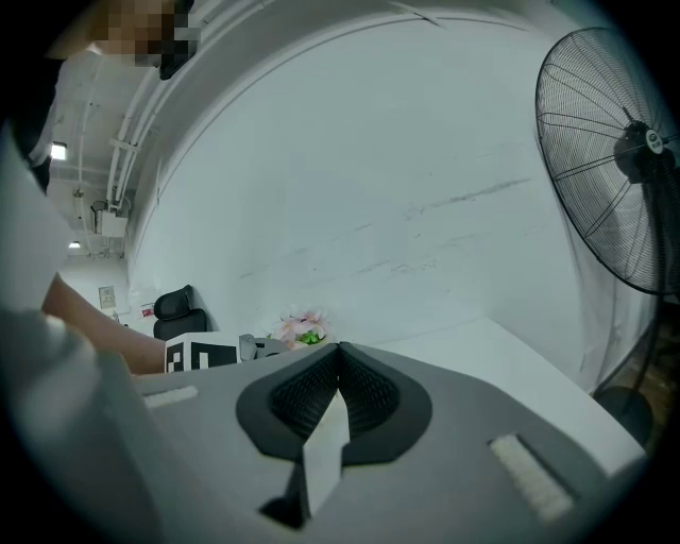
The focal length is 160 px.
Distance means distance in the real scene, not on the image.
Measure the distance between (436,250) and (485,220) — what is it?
0.155m

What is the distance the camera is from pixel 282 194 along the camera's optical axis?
0.488 m

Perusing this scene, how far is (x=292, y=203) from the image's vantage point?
0.477m

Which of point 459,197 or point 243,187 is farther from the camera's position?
point 243,187

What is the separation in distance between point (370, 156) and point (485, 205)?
0.333 metres

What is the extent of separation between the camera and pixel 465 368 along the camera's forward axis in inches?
13.29

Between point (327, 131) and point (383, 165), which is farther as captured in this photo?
point (327, 131)

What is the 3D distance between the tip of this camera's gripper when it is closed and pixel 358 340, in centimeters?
36.4

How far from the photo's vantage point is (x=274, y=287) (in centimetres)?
51.3

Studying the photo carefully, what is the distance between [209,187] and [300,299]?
74.1 cm

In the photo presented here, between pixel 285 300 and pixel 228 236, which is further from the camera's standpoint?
pixel 228 236

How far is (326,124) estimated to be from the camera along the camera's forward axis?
428mm

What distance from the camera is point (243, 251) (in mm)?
553

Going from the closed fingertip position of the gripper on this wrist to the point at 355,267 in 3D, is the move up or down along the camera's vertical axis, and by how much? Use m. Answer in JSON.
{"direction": "up", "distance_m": 0.055}

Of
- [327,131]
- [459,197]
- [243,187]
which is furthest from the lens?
[243,187]

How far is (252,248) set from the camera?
0.538 m

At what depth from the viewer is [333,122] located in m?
0.421

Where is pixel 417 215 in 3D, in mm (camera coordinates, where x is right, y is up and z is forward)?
(191, 132, 371)

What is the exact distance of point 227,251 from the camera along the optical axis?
584mm

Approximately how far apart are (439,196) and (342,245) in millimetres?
285

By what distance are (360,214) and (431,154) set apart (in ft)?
0.849

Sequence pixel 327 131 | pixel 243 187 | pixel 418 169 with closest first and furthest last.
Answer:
1. pixel 418 169
2. pixel 327 131
3. pixel 243 187

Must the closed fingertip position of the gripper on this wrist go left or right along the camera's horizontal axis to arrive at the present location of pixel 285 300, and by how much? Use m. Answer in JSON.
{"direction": "left", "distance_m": 0.173}

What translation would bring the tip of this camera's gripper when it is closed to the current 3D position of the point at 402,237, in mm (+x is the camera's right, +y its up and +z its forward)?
(161, 129, 279)

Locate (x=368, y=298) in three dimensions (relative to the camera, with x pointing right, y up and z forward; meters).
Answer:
(0.073, -0.080, 0.420)

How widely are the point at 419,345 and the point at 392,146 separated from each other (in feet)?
1.810

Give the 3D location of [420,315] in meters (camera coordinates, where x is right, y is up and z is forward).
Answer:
(0.204, -0.121, 0.379)
